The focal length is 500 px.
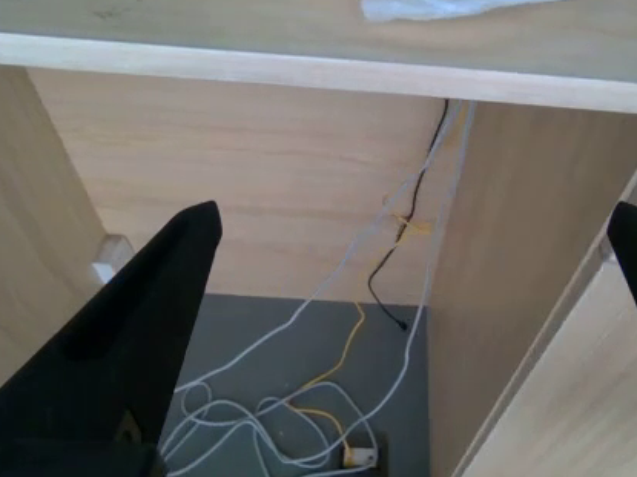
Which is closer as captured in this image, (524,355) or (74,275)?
(524,355)

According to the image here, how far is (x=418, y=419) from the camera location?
3.561 feet

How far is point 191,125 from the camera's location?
943 millimetres

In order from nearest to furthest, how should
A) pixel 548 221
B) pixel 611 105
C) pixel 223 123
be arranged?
pixel 611 105, pixel 548 221, pixel 223 123

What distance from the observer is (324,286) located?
123.5 cm

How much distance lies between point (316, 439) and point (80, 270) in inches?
23.58

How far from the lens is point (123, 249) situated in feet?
3.912

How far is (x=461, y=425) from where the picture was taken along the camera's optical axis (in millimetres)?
784

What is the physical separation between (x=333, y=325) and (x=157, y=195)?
19.24 inches

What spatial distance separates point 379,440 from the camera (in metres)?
1.062

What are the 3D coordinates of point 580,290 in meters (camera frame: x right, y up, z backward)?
(0.220, -0.045, -0.405)

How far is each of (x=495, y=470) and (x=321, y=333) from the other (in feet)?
1.826

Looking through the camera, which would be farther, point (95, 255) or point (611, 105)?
point (95, 255)

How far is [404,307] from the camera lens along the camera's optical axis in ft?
4.077

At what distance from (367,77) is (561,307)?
29.1 cm

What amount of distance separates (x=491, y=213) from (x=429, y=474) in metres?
0.620

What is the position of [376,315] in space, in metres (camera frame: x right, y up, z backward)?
(0.143, -0.190, -1.231)

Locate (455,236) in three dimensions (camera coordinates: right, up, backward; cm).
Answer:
(25.6, 0.0, -93.4)

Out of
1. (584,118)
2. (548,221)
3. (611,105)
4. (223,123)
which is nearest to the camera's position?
(611,105)

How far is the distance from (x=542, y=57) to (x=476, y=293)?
0.516 m

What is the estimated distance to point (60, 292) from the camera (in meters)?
1.050

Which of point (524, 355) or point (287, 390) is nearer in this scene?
point (524, 355)

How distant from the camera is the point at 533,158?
1.731ft
